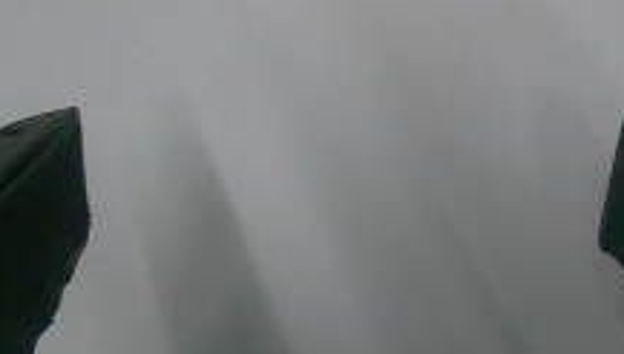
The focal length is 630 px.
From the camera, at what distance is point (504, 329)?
129mm

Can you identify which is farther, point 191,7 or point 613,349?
point 191,7

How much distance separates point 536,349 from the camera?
0.128 m

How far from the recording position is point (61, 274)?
87 mm

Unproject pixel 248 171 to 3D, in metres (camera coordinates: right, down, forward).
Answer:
(-0.015, -0.002, 0.143)

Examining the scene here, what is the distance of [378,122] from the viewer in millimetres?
147

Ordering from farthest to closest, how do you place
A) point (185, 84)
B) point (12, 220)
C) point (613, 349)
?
point (185, 84) > point (613, 349) > point (12, 220)

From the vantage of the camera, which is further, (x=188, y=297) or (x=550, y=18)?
(x=550, y=18)

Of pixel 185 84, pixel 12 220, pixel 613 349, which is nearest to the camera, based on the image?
pixel 12 220

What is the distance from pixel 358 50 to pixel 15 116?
0.284 ft

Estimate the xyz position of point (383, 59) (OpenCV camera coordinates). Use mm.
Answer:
(18, -29, 153)

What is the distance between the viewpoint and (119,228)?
13.9 centimetres

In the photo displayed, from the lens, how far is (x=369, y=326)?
130mm

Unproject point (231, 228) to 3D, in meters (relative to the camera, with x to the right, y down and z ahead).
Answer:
(-0.018, 0.011, 0.138)

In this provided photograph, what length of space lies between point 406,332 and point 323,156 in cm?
4.1

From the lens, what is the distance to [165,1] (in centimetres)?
16.2

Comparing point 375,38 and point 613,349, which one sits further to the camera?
point 375,38

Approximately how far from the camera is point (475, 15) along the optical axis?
157mm

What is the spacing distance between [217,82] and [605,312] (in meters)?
0.098

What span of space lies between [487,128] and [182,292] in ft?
0.253

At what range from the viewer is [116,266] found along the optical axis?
0.136m

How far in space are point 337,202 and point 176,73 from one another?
5.2 cm
